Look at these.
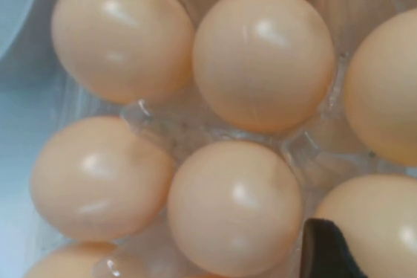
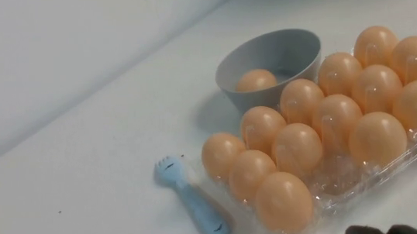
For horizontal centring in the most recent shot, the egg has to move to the left.
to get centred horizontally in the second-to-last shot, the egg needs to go right.
